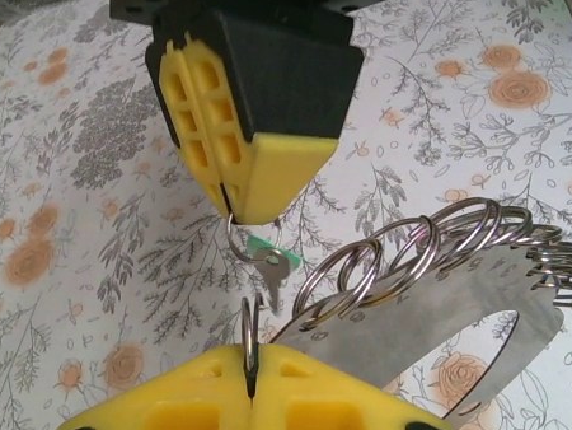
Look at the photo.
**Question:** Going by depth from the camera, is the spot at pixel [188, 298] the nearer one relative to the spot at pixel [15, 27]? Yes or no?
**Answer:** Yes

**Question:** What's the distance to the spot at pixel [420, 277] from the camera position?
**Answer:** About 10.5 centimetres

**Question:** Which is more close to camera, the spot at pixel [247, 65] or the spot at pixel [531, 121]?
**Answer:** The spot at pixel [247, 65]

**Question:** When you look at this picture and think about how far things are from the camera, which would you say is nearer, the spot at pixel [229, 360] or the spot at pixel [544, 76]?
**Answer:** The spot at pixel [229, 360]

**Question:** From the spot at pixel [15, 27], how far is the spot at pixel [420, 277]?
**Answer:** About 77.3 centimetres

